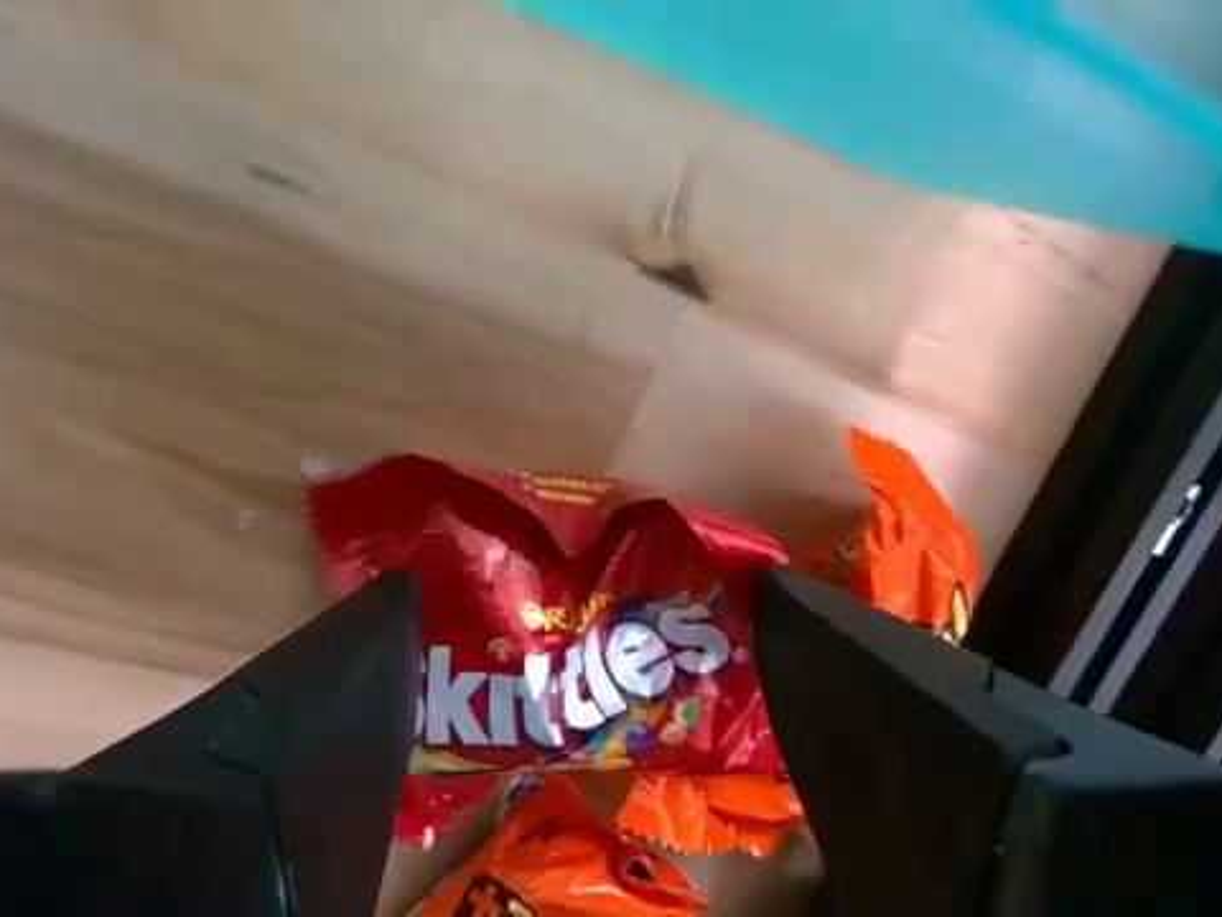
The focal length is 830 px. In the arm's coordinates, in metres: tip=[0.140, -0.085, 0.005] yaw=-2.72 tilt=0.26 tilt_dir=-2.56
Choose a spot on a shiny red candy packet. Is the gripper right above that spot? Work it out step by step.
Shiny red candy packet: pixel (586, 576)
Where the gripper would land: (591, 588)
Offset right in the image ≈ 0.000 m
Offset up in the image ≈ 0.001 m
Image right, in the arm's axes = (cos(yaw), sin(yaw)) = (cos(-2.72), sin(-2.72)) = (-0.912, -0.409)
Image up, in the arm's axes = (-sin(yaw), cos(yaw)) = (0.409, -0.912)
Move = offset right × image right + offset up × image up = 0.000 × (-0.912, -0.409) + 0.001 × (0.409, -0.912) = (0.000, -0.001) m
New position = tip + move = (0.140, -0.085) + (0.000, -0.001) = (0.140, -0.086) m
Length of the move = √(0.000² + (-0.001)²) = 0.001 m
Lined up (within 0.02 m)? 0.001 < 0.02, so yes
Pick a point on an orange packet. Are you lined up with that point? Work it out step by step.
Orange packet: pixel (907, 561)
Where the gripper would land: (591, 588)
Offset right in the image ≈ 0.051 m
Offset up in the image ≈ -0.002 m
Image right, in the arm's axes = (cos(yaw), sin(yaw)) = (cos(-2.72), sin(-2.72)) = (-0.912, -0.409)
Image up, in the arm's axes = (-sin(yaw), cos(yaw)) = (0.409, -0.912)
Move = offset right × image right + offset up × image up = 0.051 × (-0.912, -0.409) + (-0.002) × (0.409, -0.912) = (-0.047, -0.019) m
New position = tip + move = (0.140, -0.085) + (-0.047, -0.019) = (0.093, -0.104) m
Length of the move = √((-0.047)² + (-0.019)²) = 0.051 m
Lined up (within 0.02 m)? 0.051 ≥ 0.02, so no
